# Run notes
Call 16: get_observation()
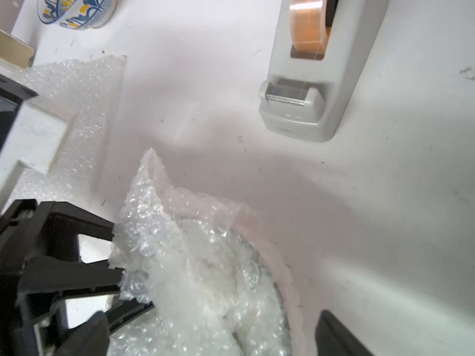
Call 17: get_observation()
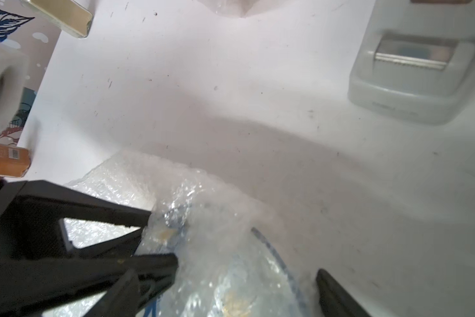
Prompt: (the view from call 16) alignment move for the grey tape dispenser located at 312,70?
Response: It needs 6.3 cm to the right and 7.2 cm up.

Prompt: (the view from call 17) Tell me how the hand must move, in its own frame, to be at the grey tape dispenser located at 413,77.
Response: 8.0 cm to the right, 7.5 cm up and 3.6 cm forward from the fingertips.

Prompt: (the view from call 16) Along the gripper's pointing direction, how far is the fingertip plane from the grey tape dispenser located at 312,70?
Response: 11.4 cm more.

